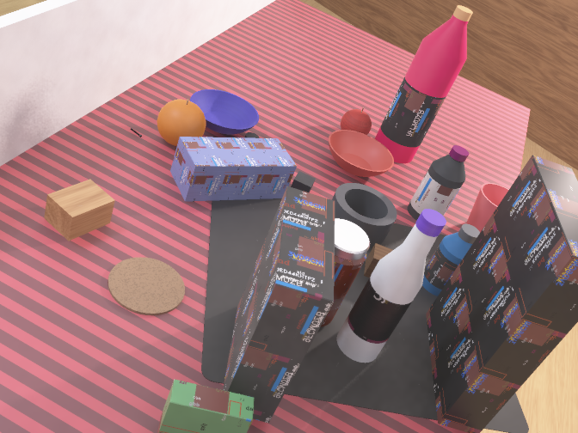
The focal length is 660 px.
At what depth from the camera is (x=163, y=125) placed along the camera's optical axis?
108.4cm

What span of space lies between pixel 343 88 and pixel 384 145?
0.259 metres

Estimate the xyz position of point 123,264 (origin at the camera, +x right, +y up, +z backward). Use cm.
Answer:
(-21.8, -6.3, -86.9)

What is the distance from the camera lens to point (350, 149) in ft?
4.250

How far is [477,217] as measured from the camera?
119.5 cm

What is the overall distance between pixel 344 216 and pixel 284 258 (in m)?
0.408

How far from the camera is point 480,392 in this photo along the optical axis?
79.9cm

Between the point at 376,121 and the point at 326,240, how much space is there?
790 millimetres

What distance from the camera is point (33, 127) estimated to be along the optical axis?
976 mm

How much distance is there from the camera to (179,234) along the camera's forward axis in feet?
3.139

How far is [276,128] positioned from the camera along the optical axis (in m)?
1.284

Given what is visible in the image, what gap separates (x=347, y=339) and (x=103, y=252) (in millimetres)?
344

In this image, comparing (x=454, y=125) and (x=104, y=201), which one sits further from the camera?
(x=454, y=125)

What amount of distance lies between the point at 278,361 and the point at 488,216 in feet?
2.043

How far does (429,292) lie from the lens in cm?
104.4

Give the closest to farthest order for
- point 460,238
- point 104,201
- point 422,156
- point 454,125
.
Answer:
point 104,201
point 460,238
point 422,156
point 454,125

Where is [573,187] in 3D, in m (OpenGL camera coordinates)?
(0.334, 0.034, -0.792)

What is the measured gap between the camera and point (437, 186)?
1147 mm

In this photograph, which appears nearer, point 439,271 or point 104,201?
point 104,201

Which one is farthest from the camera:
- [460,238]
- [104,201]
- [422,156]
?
[422,156]

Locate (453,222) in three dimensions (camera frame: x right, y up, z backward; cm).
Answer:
(30.3, -1.0, -123.2)

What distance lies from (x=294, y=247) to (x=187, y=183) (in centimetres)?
36.9
